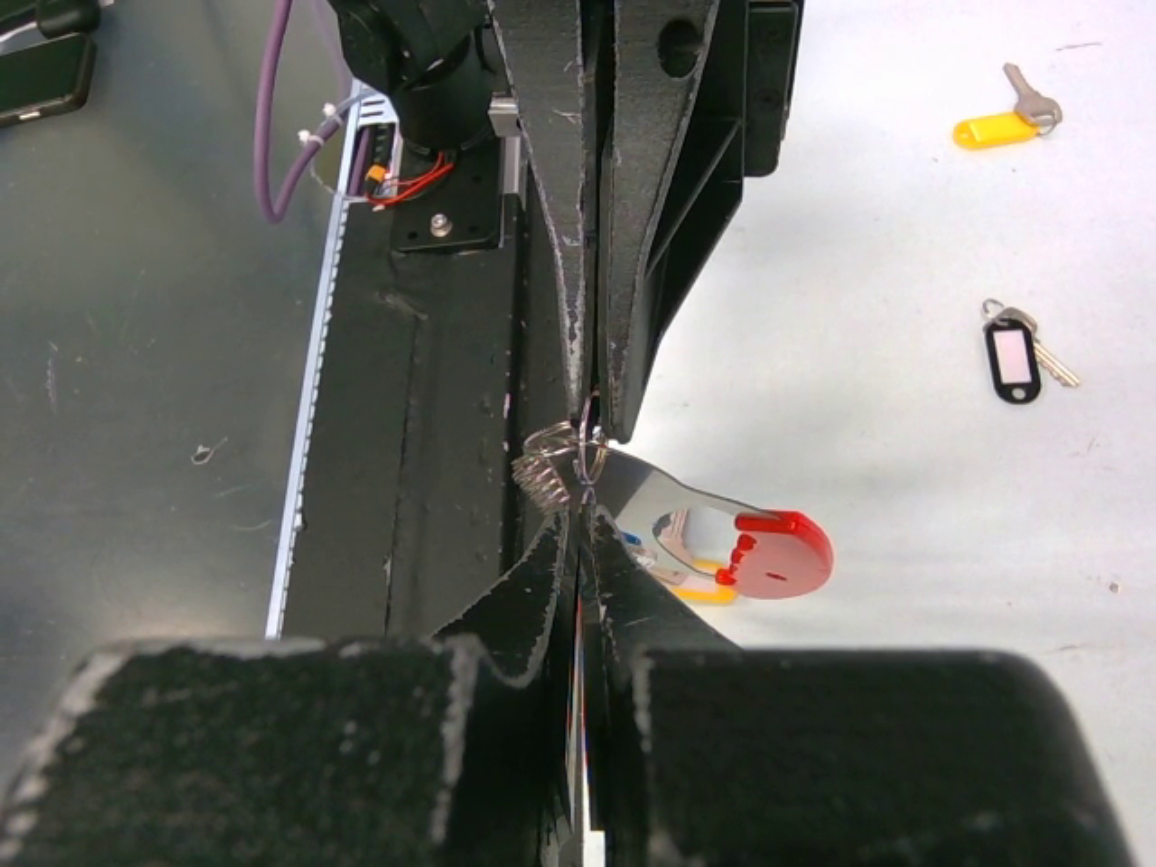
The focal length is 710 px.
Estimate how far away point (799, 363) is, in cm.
38.4
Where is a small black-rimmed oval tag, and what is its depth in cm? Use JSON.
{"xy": [1008, 338], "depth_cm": 36.9}
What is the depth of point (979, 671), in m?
0.034
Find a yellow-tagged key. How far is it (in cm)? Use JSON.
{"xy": [994, 130], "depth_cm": 41.7}
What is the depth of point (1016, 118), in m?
0.417
